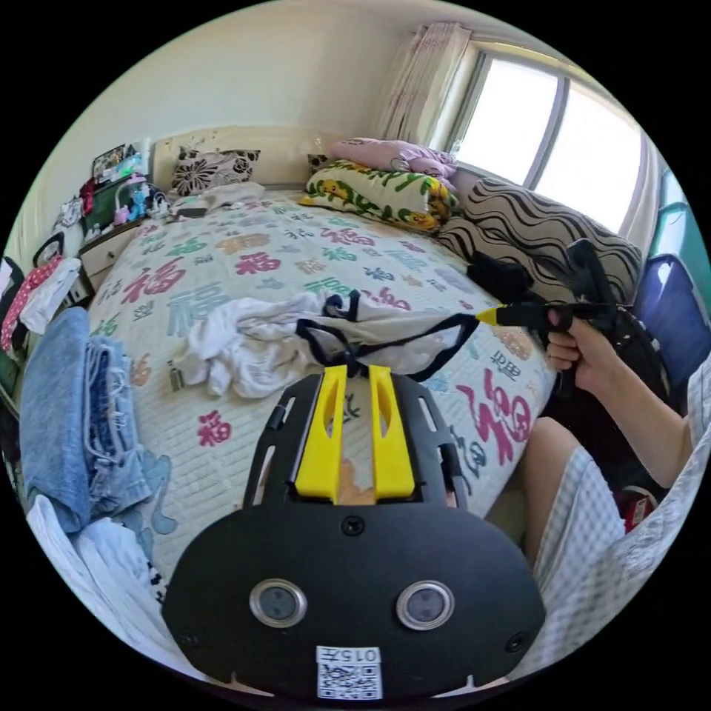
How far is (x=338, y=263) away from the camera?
0.510 m

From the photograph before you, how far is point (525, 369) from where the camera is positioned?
42.6 cm

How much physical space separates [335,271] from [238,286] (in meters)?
0.229

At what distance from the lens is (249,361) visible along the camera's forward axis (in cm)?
26.8

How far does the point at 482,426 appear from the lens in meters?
0.288

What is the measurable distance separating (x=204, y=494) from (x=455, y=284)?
786 millimetres

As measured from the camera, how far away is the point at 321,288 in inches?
16.57

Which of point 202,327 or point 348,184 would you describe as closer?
point 202,327

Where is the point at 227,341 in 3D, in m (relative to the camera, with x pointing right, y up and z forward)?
(-0.191, 0.030, 0.264)

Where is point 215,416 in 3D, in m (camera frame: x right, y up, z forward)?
(-0.180, -0.067, 0.218)

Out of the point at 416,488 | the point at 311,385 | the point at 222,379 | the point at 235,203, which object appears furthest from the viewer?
the point at 235,203

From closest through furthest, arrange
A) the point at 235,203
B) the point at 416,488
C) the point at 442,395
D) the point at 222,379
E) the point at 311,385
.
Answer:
the point at 416,488 → the point at 311,385 → the point at 222,379 → the point at 442,395 → the point at 235,203

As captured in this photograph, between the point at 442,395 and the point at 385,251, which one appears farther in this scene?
the point at 385,251

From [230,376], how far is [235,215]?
3.030 ft

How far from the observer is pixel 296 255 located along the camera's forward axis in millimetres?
507

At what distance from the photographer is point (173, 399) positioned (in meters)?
0.211

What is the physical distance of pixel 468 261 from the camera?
90.2 centimetres

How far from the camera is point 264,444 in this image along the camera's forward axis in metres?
0.074

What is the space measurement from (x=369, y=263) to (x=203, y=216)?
92.3cm

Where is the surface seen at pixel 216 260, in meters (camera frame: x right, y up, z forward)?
(-0.381, 0.273, 0.438)

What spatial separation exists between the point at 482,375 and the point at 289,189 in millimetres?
1808

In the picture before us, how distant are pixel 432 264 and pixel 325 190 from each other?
0.831 m

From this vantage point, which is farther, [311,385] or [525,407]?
[525,407]
